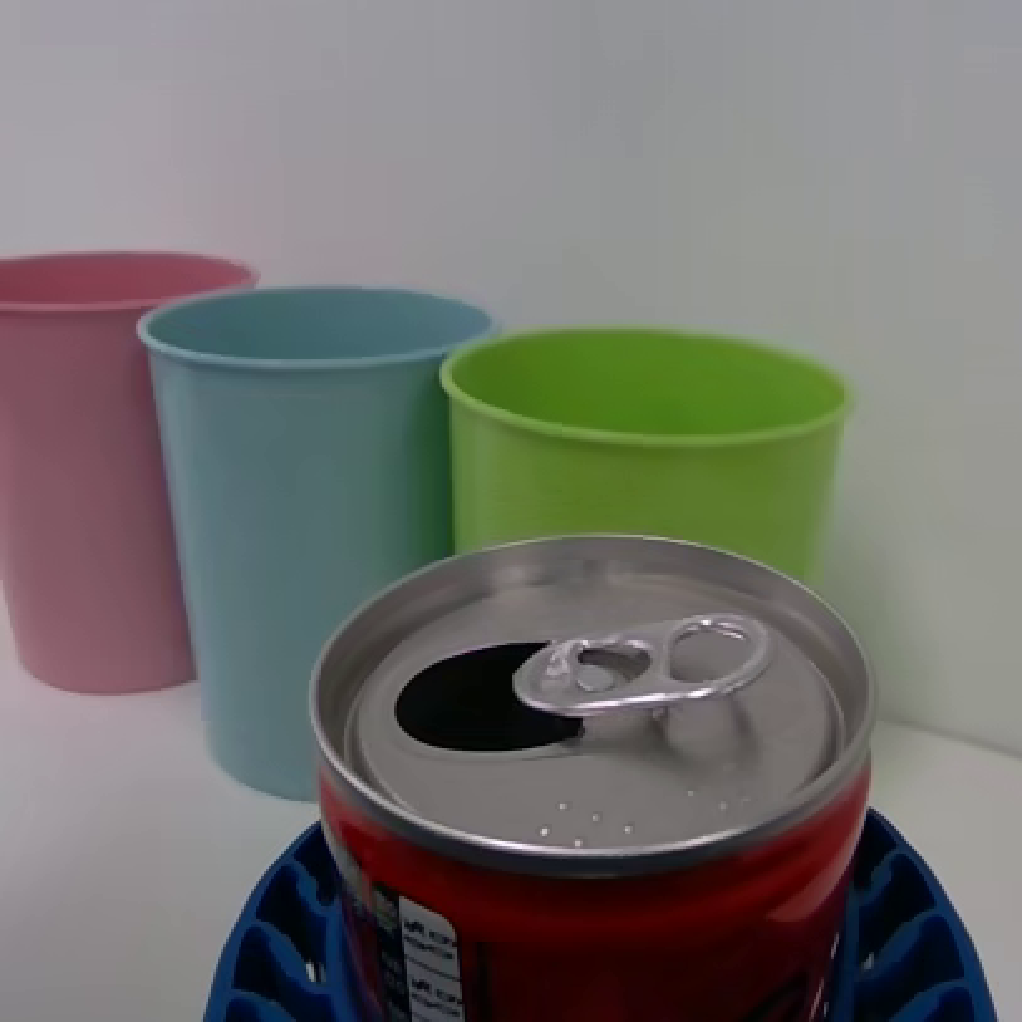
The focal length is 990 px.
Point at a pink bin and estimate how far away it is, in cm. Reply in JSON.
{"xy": [89, 571], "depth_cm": 52.1}
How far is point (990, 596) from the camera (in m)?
0.517
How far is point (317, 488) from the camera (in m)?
0.416
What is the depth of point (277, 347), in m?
0.529
